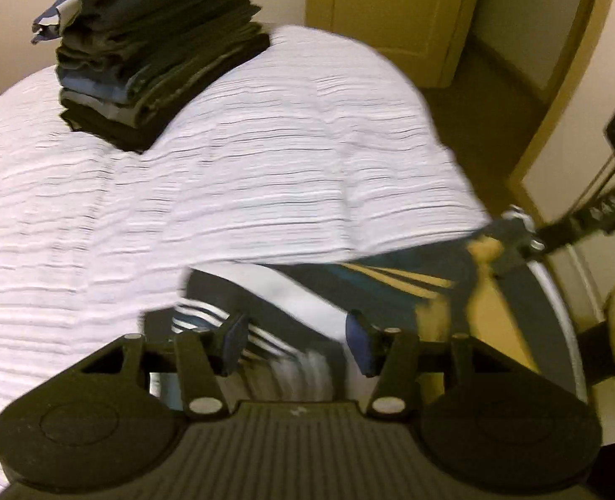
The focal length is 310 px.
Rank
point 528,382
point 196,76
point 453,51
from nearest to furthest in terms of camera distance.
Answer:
point 528,382
point 196,76
point 453,51

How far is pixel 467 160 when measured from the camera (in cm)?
120.6

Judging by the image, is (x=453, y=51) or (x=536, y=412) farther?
(x=453, y=51)

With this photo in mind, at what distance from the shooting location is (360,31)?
44.82 inches

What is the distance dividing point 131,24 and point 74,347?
34.1 centimetres

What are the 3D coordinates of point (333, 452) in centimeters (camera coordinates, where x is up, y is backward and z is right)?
(-3.7, -4.9, 0.5)

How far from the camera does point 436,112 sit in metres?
1.364

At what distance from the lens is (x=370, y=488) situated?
4.0cm

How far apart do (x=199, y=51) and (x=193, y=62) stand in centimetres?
1.9

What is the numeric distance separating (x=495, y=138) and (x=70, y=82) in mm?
1647

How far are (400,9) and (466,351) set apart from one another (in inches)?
59.98

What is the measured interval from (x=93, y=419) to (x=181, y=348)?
4.0cm

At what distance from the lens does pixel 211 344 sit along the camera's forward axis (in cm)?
9.7

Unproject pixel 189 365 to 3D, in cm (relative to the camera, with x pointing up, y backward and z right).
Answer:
(-3.2, -7.7, -3.2)

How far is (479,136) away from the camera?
4.239ft

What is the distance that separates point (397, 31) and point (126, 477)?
63.17 inches

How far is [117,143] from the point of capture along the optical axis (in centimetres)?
30.8

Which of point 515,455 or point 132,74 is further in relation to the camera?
point 132,74

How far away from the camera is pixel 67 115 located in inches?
12.80

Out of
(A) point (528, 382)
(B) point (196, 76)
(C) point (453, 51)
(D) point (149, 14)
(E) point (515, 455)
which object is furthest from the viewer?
(C) point (453, 51)

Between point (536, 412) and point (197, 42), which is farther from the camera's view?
point (197, 42)

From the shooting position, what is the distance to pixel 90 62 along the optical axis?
0.267m

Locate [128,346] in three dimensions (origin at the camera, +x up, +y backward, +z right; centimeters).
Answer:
(-3.0, -8.2, -5.5)
